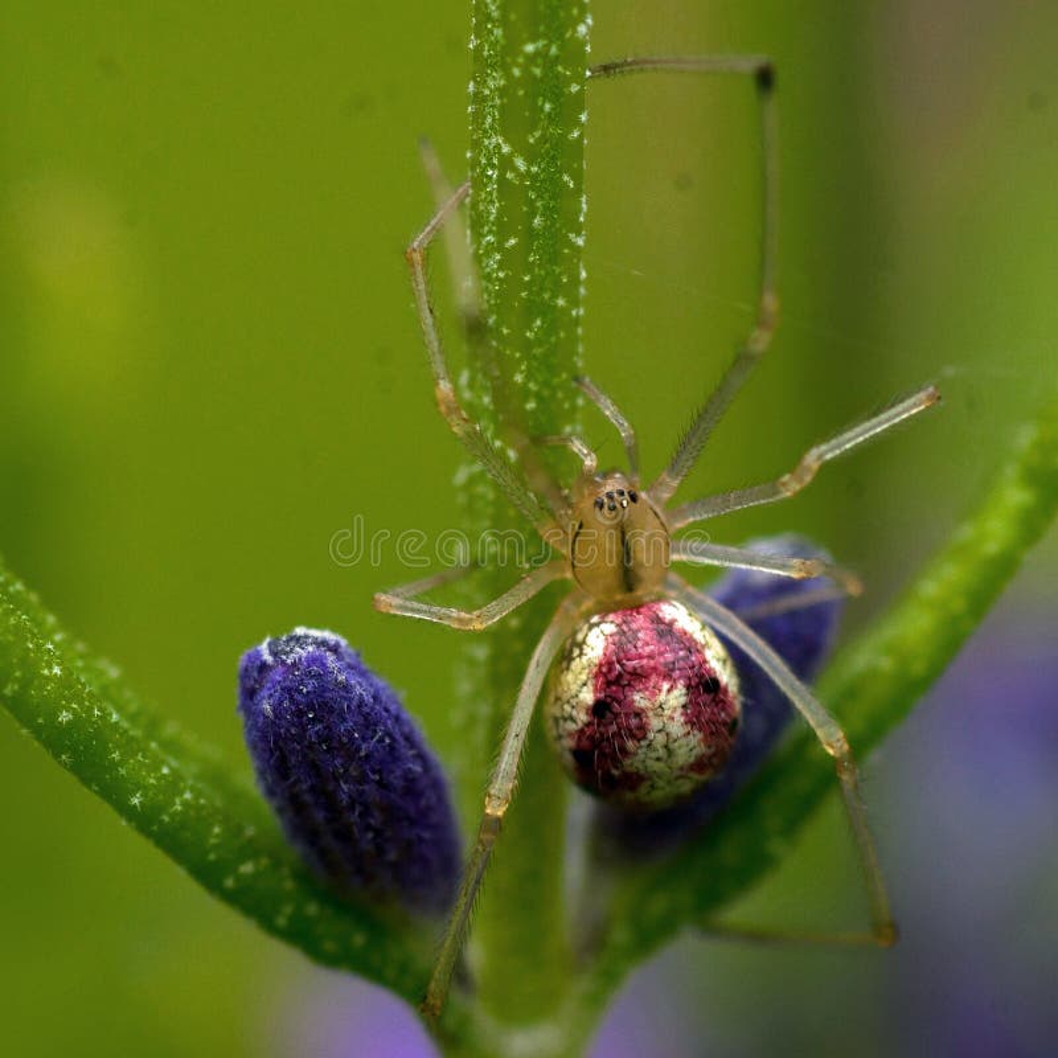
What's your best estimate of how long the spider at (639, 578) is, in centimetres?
1.5 centimetres.
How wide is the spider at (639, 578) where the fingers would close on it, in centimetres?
0.8 centimetres.
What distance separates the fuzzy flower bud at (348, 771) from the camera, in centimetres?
3.6 centimetres.
